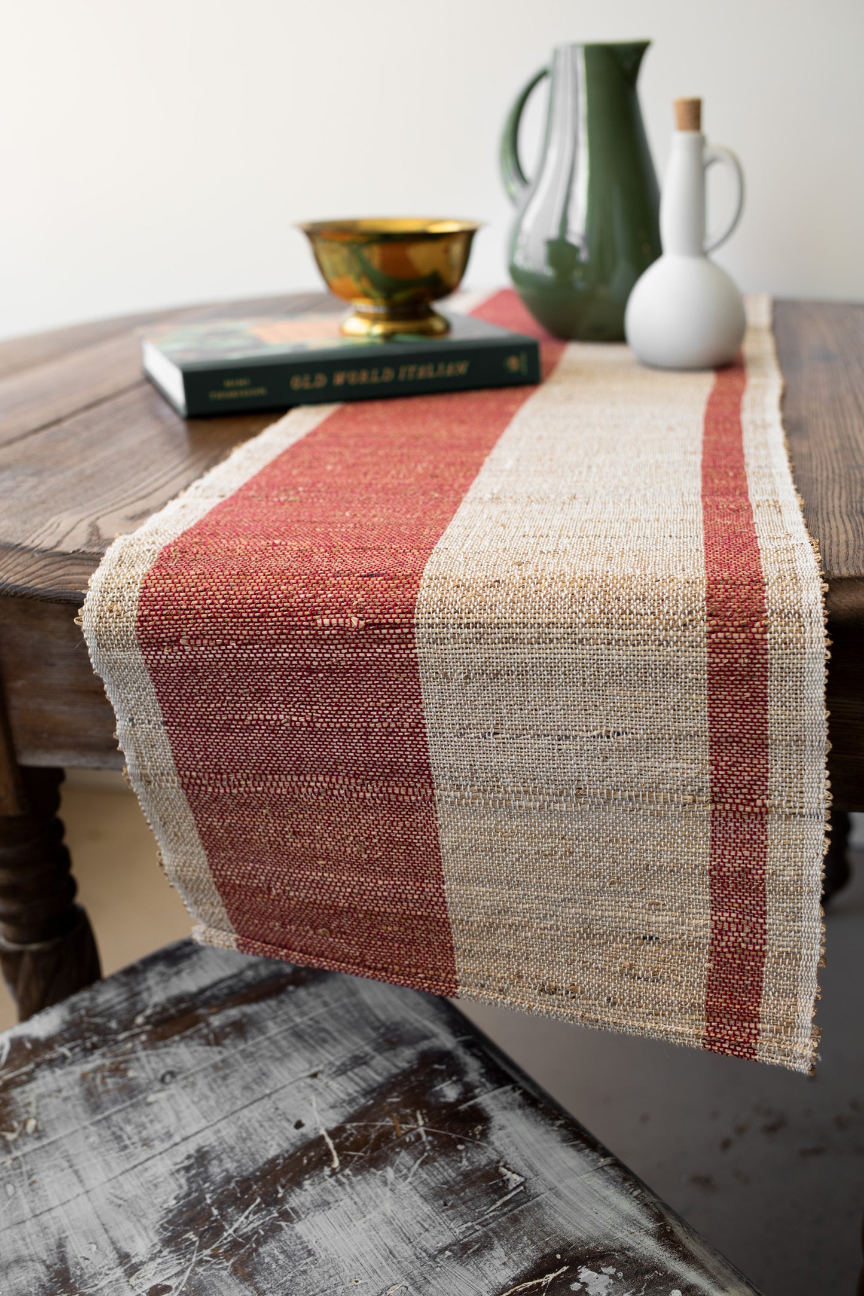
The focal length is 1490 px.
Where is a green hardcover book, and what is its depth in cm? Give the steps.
Pixel: (325, 363)
Edge pixels: (146, 367), (539, 359)
Size in pixels = sqrt((539 - 146)^2 + (367 - 359)^2) = 393 px
Real size ≈ 26.5 cm
Depth = focal length * real size / size in pixels = 1490 * 26.5 / 393 = 100.5 cm
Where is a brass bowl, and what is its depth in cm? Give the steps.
Pixel: (391, 270)
Edge pixels: (317, 265), (464, 272)
Size in pixels = sqrt((464 - 317)^2 + (272 - 265)^2) = 147 px
Real size ≈ 10.3 cm
Depth = focal length * real size / size in pixels = 1490 * 10.3 / 147 = 104.4 cm
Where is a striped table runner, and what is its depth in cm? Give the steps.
Pixel: (497, 693)
Edge pixels: (103, 564), (821, 804)
Size in pixels = sqrt((821 - 103)^2 + (804 - 564)^2) = 757 px
Real size ≈ 36.7 cm
Depth = focal length * real size / size in pixels = 1490 * 36.7 / 757 = 72.2 cm
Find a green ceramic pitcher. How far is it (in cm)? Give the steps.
Pixel: (585, 193)
Edge pixels: (574, 336), (592, 45)
Size in pixels = sqrt((592 - 574)^2 + (336 - 45)^2) = 292 px
Real size ≈ 22.3 cm
Depth = focal length * real size / size in pixels = 1490 * 22.3 / 292 = 113.8 cm
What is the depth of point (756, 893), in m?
0.694
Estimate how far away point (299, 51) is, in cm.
151.3
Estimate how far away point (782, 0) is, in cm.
131.9
